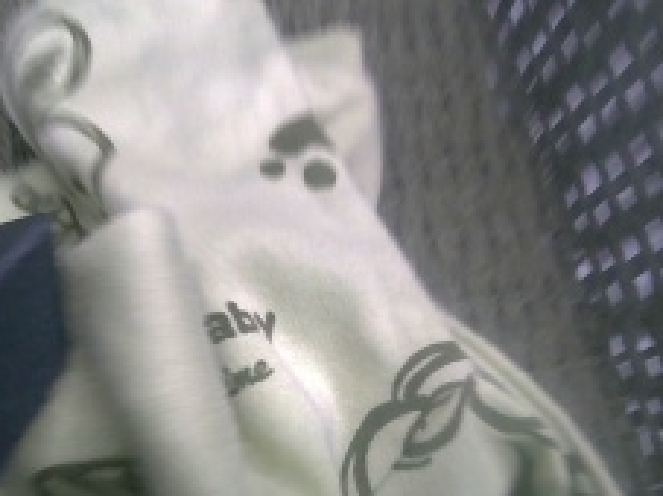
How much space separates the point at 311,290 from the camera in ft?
0.39

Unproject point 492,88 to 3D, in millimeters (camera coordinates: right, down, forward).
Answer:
(60, -60, 240)

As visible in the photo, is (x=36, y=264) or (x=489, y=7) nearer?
(x=36, y=264)

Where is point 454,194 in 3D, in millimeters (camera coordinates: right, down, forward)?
(43, -19, 225)

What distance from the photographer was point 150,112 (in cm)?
15.8

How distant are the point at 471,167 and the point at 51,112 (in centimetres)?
14.2

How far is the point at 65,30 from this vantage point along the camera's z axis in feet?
0.53

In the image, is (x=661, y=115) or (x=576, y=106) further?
(x=576, y=106)

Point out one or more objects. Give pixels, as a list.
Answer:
- cloth (267,316)

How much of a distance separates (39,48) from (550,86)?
0.17 m

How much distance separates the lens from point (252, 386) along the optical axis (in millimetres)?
104

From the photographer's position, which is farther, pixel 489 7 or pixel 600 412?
pixel 489 7

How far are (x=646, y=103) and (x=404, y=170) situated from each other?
77mm

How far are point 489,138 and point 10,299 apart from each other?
0.641 ft

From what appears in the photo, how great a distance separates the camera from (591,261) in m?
0.22

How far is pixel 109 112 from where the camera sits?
0.506ft

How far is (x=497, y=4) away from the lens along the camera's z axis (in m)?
0.24

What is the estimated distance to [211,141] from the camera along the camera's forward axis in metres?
0.16
